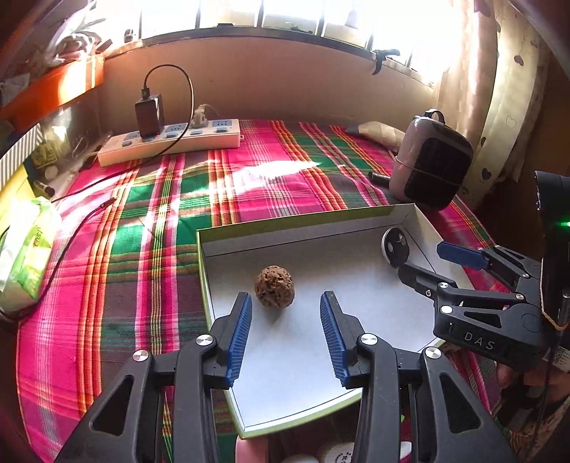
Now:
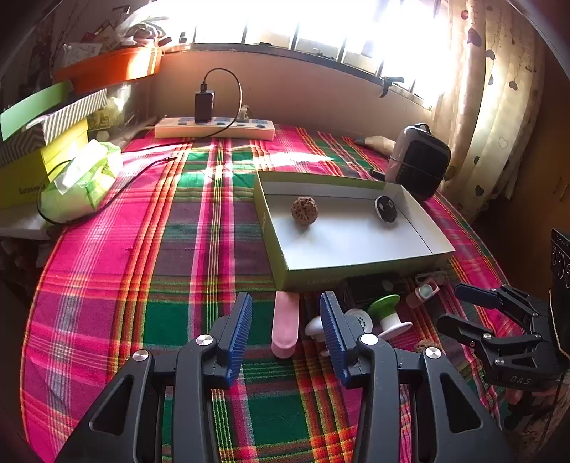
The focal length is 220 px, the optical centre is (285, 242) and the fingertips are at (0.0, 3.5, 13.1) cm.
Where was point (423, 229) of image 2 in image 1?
[440, 266]
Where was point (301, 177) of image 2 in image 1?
[268, 224]
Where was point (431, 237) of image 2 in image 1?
[449, 274]
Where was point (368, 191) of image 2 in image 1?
[371, 220]
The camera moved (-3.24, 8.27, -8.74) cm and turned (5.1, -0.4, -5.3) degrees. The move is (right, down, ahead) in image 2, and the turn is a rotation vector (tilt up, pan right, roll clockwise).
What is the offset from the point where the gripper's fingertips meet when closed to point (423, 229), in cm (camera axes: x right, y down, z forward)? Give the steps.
Match in image 1: (440, 266)
Lens distortion: too large to triangulate
Depth ≈ 28.4 cm
Right of the camera ≈ 20.8 cm
Down from the camera ≈ -1.8 cm
From the fingertips = (right, down, depth) - fingertips = (20.8, -1.8, 28.4) - (0.0, 3.5, 13.1) = (20.8, -5.3, 15.3) cm
Between the fingers? no
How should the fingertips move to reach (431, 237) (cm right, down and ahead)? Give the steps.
Match in image 1: (449, 274)
Lens distortion: too large to triangulate
Depth ≈ 26.9 cm
Right of the camera ≈ 21.3 cm
Down from the camera ≈ -0.7 cm
From the fingertips = (right, down, depth) - fingertips = (21.3, -0.7, 26.9) - (0.0, 3.5, 13.1) = (21.3, -4.2, 13.8) cm
Between the fingers? no
